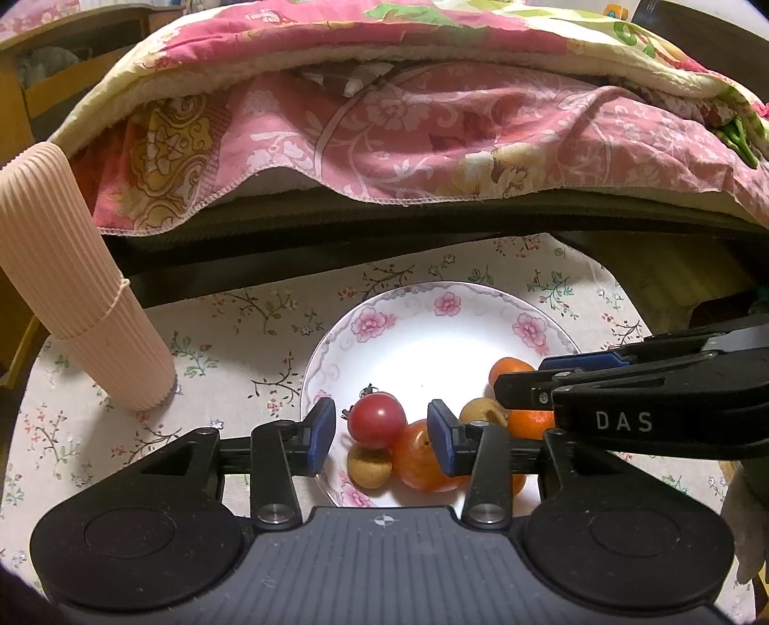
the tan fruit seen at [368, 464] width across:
0.9 inches
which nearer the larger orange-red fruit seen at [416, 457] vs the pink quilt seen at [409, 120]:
The larger orange-red fruit
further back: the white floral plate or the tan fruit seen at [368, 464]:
The white floral plate
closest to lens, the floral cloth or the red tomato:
The red tomato
